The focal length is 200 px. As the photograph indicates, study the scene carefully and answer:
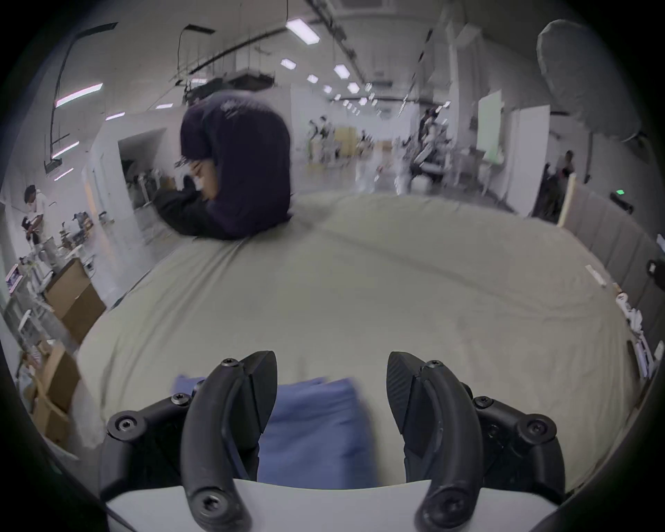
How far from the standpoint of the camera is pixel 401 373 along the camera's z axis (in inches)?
3.49

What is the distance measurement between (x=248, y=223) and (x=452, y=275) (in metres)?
0.547

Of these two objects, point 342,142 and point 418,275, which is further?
point 342,142

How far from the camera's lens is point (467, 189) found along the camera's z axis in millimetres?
3322

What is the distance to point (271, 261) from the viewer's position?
0.481m

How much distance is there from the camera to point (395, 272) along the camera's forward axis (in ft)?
1.374

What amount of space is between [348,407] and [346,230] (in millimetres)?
495

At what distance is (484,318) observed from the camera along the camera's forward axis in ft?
0.946

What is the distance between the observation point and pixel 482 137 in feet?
9.020

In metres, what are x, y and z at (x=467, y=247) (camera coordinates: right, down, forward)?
(0.399, -0.059, 0.498)

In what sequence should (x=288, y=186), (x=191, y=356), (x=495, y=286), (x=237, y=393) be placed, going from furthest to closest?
(x=288, y=186), (x=495, y=286), (x=191, y=356), (x=237, y=393)

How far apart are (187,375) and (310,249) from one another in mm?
404

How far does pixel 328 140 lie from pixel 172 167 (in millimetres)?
4564

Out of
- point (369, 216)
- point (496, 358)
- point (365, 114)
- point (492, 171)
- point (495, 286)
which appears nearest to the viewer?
point (496, 358)

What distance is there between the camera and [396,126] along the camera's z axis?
5.218m

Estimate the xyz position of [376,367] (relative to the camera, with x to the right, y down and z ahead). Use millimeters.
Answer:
(61, 140, 247)

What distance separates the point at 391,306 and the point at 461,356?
151mm

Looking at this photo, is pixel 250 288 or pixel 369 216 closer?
pixel 250 288

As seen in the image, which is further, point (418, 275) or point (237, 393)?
point (418, 275)

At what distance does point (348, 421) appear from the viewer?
0.582 feet

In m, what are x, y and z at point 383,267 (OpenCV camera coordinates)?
(0.114, 0.001, 0.435)

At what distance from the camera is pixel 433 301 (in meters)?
0.341

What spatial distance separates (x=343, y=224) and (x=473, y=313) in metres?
0.466
